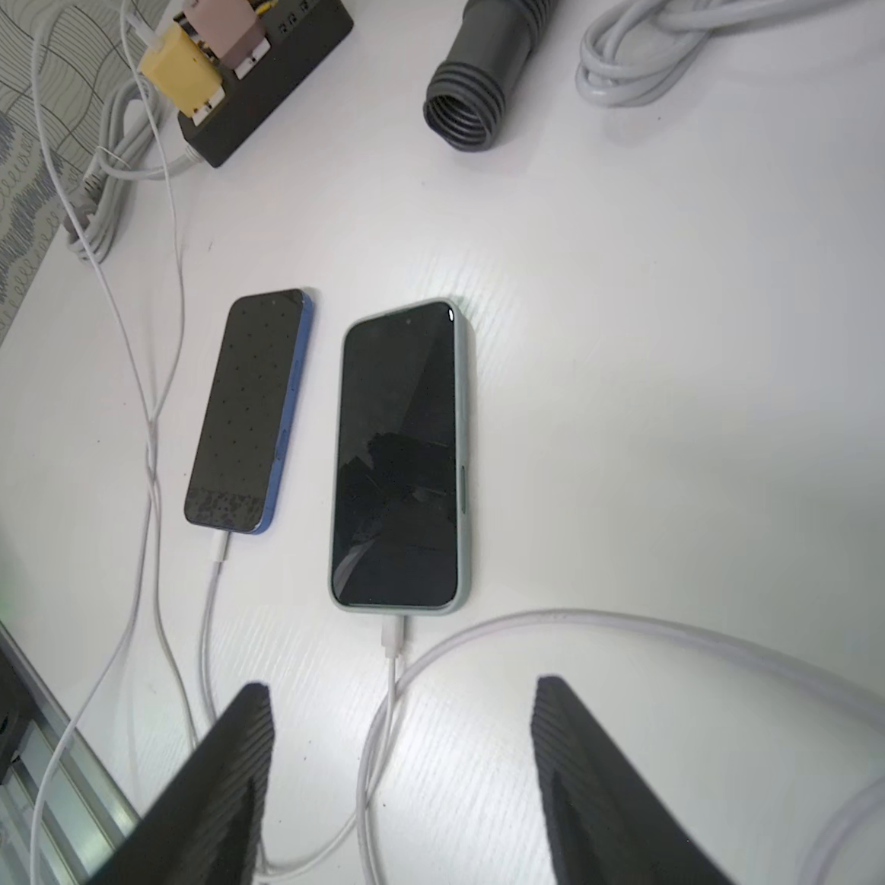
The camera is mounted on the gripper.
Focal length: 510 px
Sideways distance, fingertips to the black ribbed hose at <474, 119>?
4.1 centimetres to the right
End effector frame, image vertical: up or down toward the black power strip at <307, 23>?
up
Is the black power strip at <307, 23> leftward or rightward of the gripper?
left
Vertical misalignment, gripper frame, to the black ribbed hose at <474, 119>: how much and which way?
10.0 centimetres up
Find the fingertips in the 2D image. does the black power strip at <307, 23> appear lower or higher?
higher
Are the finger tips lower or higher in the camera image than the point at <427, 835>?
higher
